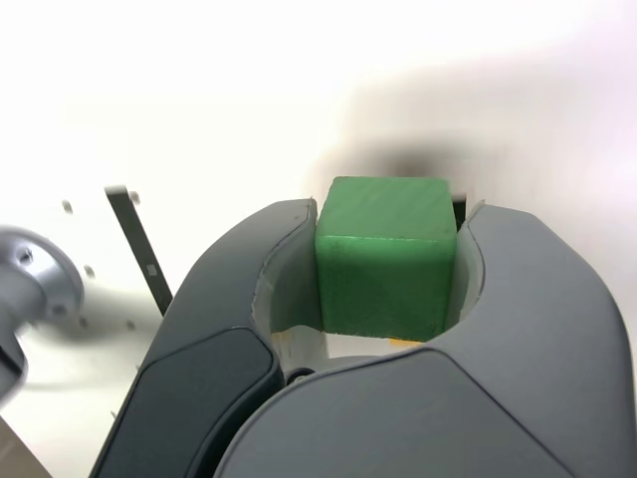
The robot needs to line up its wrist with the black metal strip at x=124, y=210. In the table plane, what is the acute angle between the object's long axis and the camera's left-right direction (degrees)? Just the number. 81
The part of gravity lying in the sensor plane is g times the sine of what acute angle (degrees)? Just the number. 30
